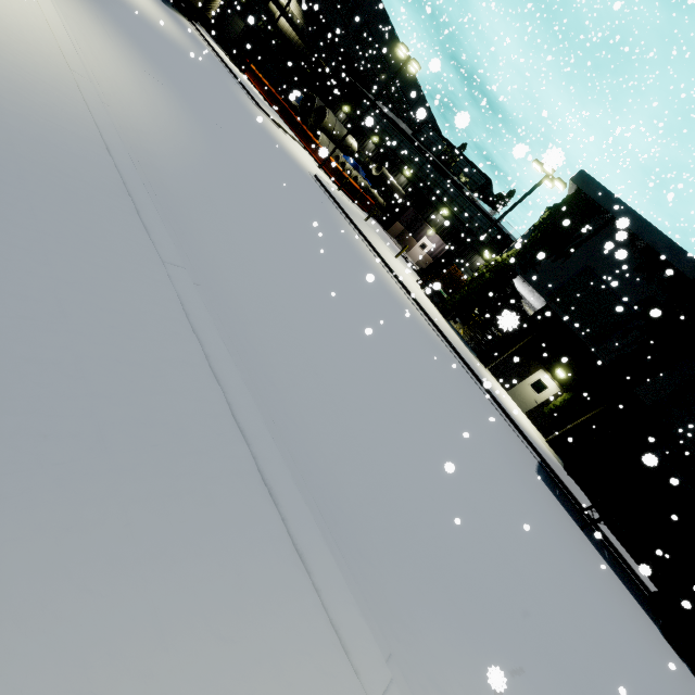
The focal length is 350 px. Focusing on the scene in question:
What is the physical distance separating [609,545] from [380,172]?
1171 inches

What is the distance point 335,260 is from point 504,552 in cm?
984

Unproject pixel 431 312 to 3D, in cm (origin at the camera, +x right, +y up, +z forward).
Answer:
(489, 205, 2020)

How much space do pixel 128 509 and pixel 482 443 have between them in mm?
10452

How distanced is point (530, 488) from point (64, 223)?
1346cm

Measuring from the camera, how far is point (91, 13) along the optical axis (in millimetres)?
10617

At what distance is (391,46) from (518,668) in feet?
182

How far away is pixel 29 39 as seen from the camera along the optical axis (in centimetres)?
589

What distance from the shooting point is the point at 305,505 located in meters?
3.50

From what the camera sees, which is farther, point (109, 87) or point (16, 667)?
point (109, 87)

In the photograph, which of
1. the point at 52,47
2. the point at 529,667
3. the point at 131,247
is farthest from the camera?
the point at 52,47

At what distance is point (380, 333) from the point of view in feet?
34.9

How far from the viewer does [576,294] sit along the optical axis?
19609 mm

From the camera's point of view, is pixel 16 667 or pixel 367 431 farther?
pixel 367 431

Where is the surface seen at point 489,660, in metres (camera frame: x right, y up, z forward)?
(1.81, -4.01, 4.45)

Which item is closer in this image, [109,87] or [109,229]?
[109,229]

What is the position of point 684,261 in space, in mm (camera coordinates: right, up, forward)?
(15965, 4088, 16453)

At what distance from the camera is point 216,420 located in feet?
11.3

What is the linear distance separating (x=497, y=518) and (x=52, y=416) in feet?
27.3

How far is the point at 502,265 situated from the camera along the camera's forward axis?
68.7ft

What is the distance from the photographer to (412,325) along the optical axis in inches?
590

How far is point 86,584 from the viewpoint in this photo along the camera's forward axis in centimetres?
197

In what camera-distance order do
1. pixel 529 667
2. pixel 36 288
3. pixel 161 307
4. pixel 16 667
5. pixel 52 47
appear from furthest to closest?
pixel 52 47
pixel 529 667
pixel 161 307
pixel 36 288
pixel 16 667
